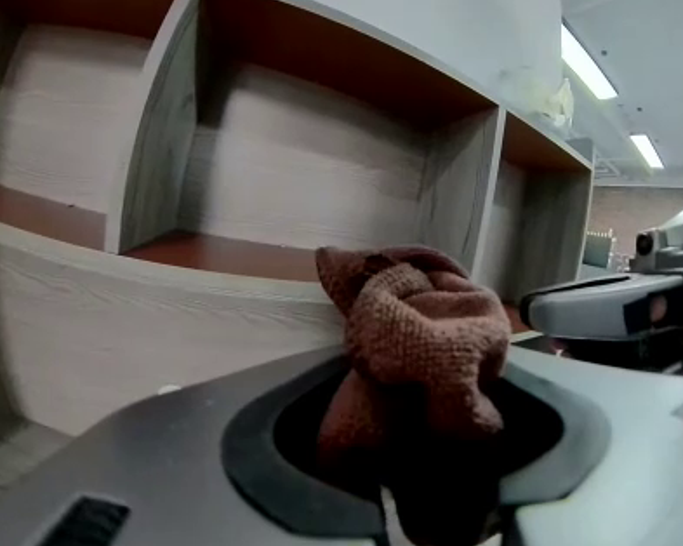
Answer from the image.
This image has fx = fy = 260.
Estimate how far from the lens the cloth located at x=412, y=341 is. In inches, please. ~3.1 in
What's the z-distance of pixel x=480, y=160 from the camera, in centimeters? ~23.7 cm
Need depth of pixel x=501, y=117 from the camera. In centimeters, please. ~21.0 cm
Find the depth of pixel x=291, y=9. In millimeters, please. ~143 mm
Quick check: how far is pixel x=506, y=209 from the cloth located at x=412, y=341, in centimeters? ~45.0 cm
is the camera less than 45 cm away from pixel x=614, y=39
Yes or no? No
